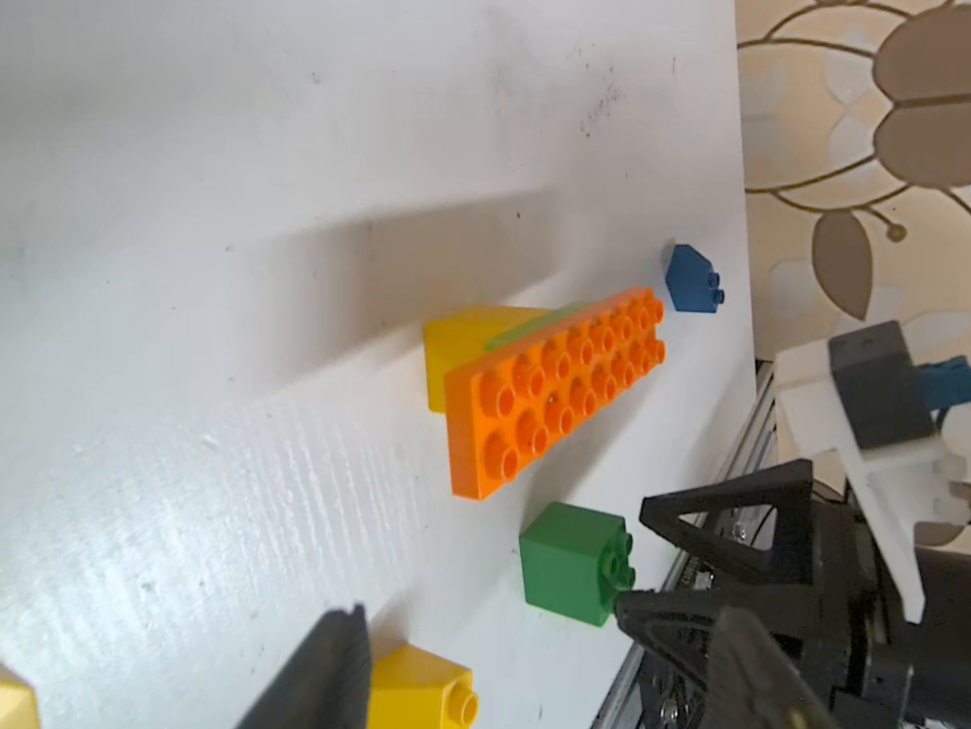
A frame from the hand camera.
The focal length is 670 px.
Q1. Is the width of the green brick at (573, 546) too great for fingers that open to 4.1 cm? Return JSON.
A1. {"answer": true}

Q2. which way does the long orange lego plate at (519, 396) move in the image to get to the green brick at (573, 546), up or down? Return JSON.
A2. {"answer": "down"}

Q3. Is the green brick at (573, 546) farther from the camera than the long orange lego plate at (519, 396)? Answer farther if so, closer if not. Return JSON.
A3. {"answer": "farther"}

